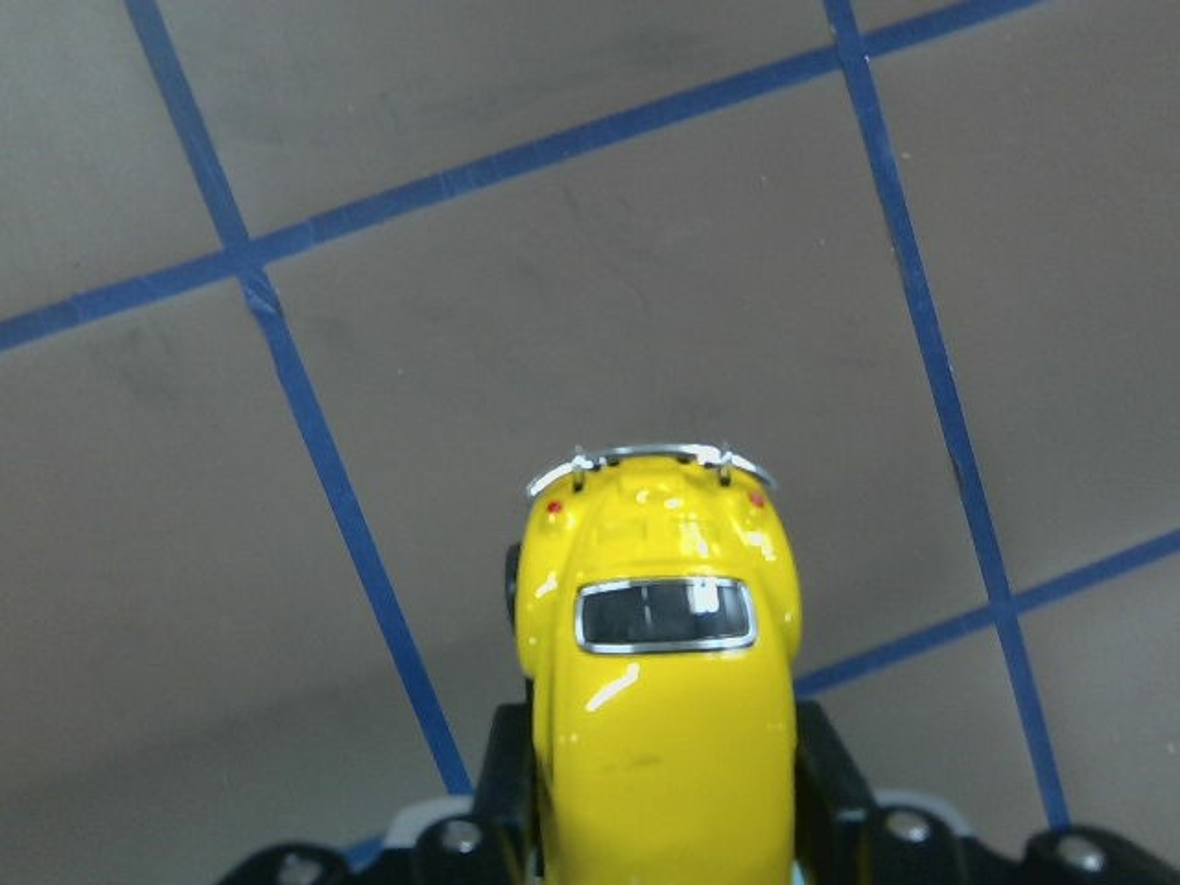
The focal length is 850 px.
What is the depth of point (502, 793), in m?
0.124
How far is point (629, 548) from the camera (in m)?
0.136
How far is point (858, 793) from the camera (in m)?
0.122
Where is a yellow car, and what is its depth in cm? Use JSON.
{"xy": [653, 585], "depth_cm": 13.2}
